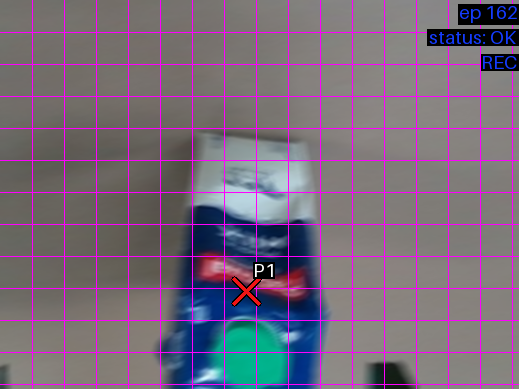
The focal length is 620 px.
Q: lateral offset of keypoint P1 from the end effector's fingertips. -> Probably 2.1 centimetres right.
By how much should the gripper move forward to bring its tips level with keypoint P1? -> About 13.1 centimetres, forward only.
